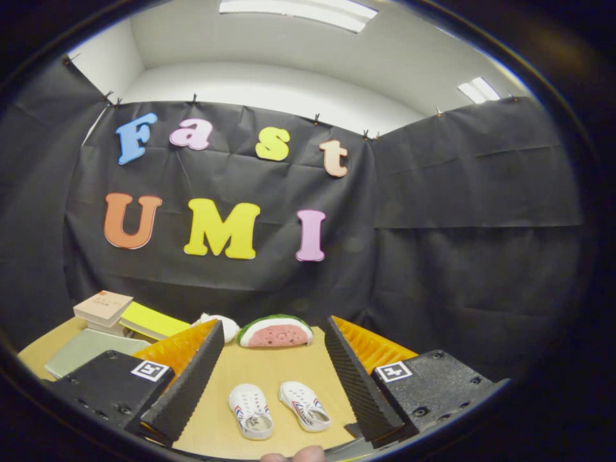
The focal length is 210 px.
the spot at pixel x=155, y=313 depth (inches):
22.6
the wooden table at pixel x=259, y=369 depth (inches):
19.3
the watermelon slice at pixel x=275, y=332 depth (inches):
26.5
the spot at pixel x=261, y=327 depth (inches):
26.0
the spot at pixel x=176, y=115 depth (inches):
32.9
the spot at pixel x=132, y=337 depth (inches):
17.1
